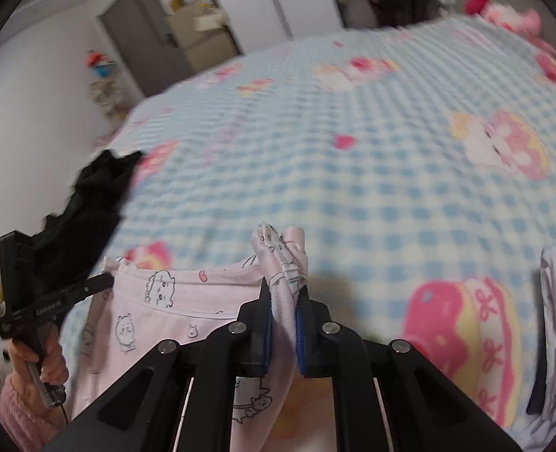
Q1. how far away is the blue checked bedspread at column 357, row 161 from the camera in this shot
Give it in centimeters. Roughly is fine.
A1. 24

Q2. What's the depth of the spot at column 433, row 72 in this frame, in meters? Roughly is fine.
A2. 0.30

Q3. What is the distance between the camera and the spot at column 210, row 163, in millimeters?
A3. 350

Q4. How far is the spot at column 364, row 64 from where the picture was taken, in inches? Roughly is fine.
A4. 16

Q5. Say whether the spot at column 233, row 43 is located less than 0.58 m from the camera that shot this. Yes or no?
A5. no

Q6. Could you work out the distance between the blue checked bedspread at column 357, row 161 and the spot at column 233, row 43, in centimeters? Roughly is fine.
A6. 183

